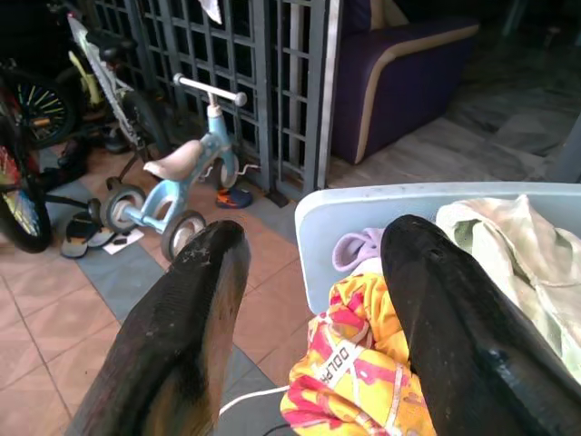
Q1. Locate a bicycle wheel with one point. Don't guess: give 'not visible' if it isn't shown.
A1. (23, 195)

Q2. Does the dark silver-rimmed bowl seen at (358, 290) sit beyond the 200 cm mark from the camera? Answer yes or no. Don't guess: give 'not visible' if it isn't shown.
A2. not visible

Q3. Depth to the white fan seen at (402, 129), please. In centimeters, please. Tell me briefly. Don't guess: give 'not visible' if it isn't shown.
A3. not visible

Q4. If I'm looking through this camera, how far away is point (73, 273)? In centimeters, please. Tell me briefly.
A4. Roughly 113.4 cm.

